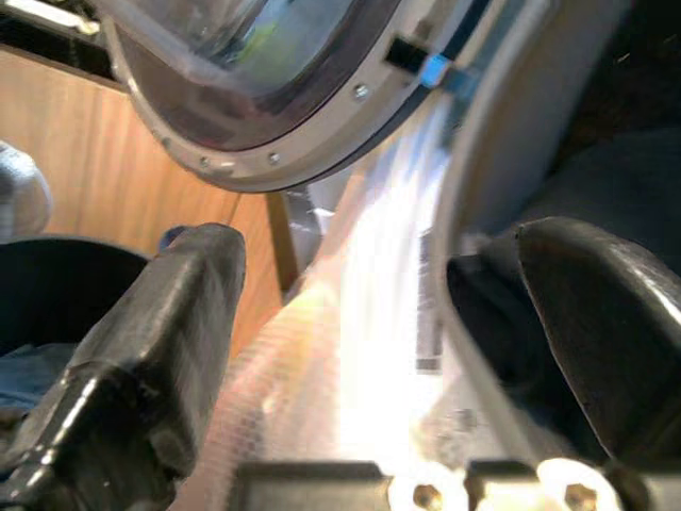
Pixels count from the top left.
lens-to-point <392, 166> distance: 293 mm
closer: point <652, 273> or point <434, 417>: Point <652, 273>
point <524, 275> distance from viewpoint: 99 mm
point <464, 260> camera distance: 216 mm
less depth (point <384, 108> vs point <181, 313>): Point <181, 313>
